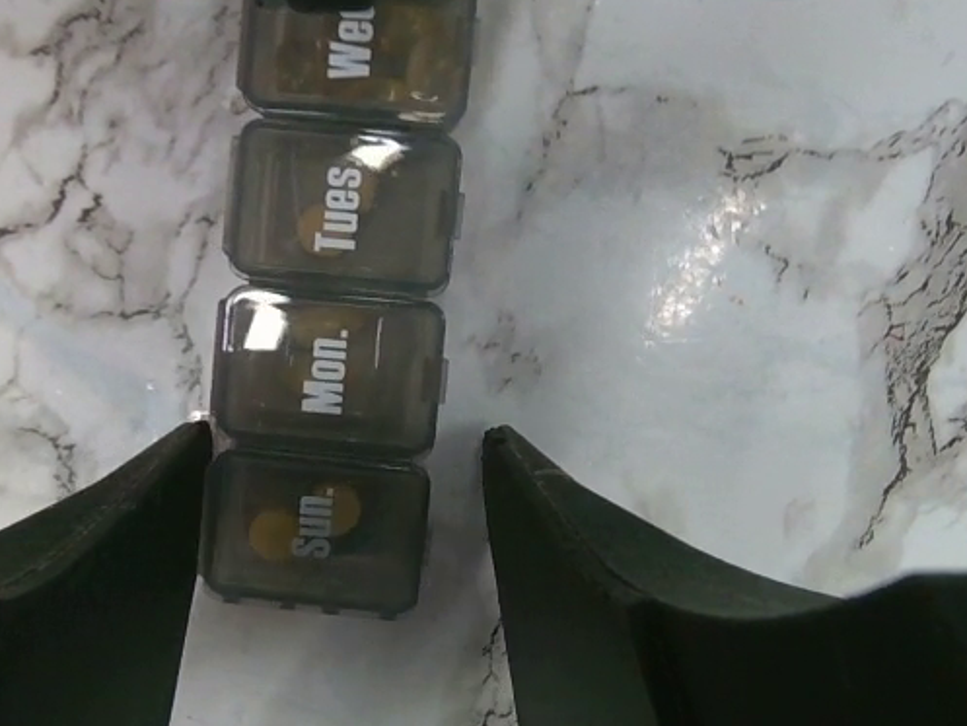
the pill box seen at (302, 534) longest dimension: 40 mm
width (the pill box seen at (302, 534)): 26 mm
